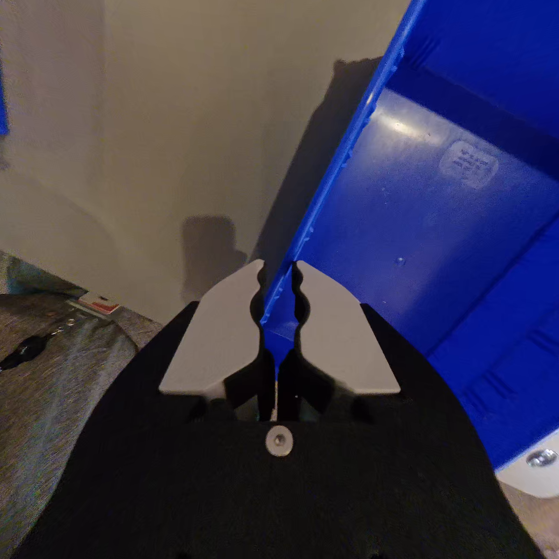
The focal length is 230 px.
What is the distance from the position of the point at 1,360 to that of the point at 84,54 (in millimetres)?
346

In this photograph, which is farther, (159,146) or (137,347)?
(137,347)

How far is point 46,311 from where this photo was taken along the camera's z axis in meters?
0.34

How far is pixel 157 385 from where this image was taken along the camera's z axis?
2.54 inches

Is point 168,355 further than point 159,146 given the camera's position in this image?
No

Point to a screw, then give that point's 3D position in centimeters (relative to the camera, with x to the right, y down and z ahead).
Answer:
[541, 461], at (34.1, 23.7, 30.5)

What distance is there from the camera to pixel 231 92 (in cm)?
18.8

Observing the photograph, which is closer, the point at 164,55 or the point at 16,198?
the point at 164,55

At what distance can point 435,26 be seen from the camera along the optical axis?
0.13 m

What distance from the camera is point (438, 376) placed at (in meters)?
0.07

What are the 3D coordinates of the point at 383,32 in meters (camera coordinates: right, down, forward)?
(0.073, -0.174, 0.165)

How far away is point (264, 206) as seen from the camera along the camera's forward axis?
21.9 centimetres

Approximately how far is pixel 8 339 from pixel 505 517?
1.525ft

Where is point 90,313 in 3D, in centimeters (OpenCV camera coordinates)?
(-29.8, 5.3, 36.9)

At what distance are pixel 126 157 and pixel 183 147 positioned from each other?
0.184 ft

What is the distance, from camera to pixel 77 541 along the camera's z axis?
3.8cm

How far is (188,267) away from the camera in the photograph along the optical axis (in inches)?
9.83

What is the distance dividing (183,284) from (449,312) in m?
0.28
